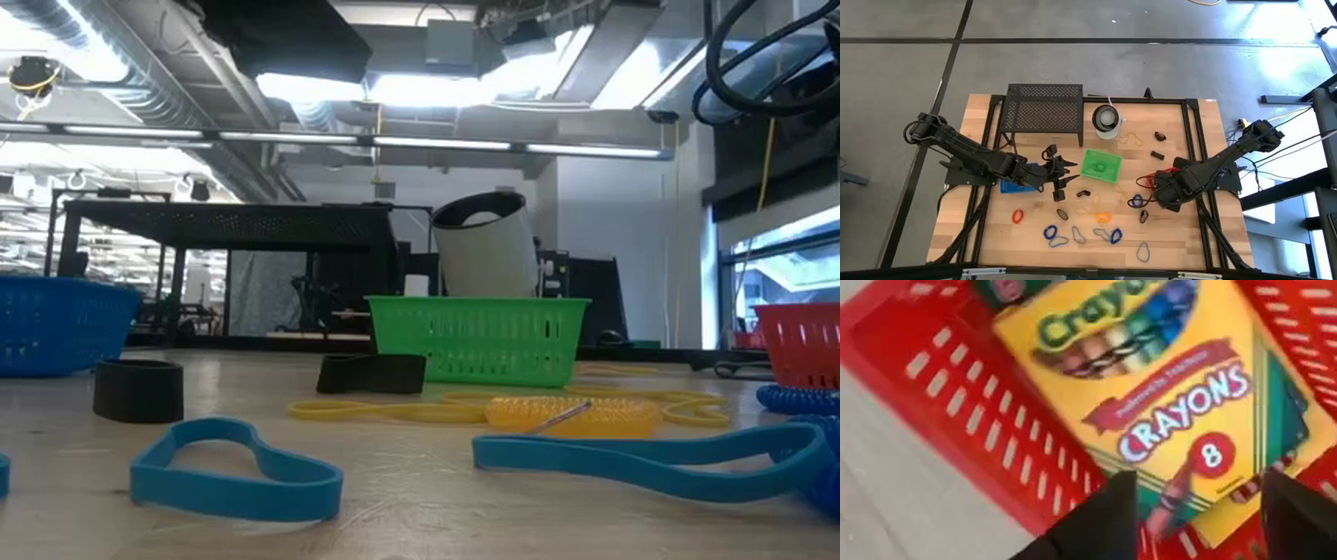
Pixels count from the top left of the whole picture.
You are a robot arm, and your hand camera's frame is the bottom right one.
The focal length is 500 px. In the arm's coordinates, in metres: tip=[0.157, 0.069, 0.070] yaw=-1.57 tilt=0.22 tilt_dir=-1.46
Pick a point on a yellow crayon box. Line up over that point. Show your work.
Yellow crayon box: at (1160, 366)
Where the gripper would land: (1150, 402)
Error right in the image: about 0.003 m
Error up in the image: about 0.013 m
Image right, in the arm's axes = (cos(yaw), sin(yaw)) = (cos(-1.57), sin(-1.57)) = (0.001, -1.000)
Image up, in the arm's axes = (-sin(yaw), cos(yaw)) = (1.000, 0.001)
Move = error right * image right + error up * image up = 0.003 * (0.001, -1.000) + 0.013 * (1.000, 0.001) = (0.013, -0.003) m
Goal = tip + move = (0.157, 0.069) + (0.013, -0.003) = (0.170, 0.066) m
Length of the move = sqrt(0.013^2 + (-0.003)^2) = 0.013 m
Lined up to begin with (within 0.02 m)? 0.013 < 0.02, so yes
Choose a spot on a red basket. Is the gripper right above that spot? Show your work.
Red basket: at (997, 441)
Where the gripper would land: (1150, 402)
Error right in the image: about -0.048 m
Error up in the image: about -0.001 m
Image right, in the arm's axes = (cos(yaw), sin(yaw)) = (cos(-1.57), sin(-1.57)) = (0.001, -1.000)
Image up, in the arm's axes = (-sin(yaw), cos(yaw)) = (1.000, 0.001)
Move = error right * image right + error up * image up = -0.048 * (0.001, -1.000) + (-0.001) * (1.000, 0.001) = (-0.001, 0.048) m
Goal = tip + move = (0.157, 0.069) + (-0.001, 0.048) = (0.156, 0.117) m
Length of the move = sqrt((-0.001)^2 + 0.048^2) = 0.048 m
Lined up (within 0.02 m)? 0.048 >= 0.02, so no
